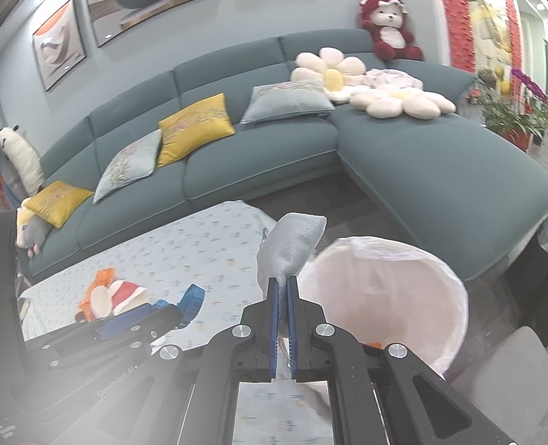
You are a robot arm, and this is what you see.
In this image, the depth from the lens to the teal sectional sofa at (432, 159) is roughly 561 mm.
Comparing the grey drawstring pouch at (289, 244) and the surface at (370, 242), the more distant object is the surface at (370, 242).
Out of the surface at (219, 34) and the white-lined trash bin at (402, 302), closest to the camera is the white-lined trash bin at (402, 302).
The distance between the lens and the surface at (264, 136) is 961 mm.
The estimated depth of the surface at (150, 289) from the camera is 423 mm.
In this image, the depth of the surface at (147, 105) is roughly 1233 mm.
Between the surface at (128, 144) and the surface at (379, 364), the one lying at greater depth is the surface at (128, 144).
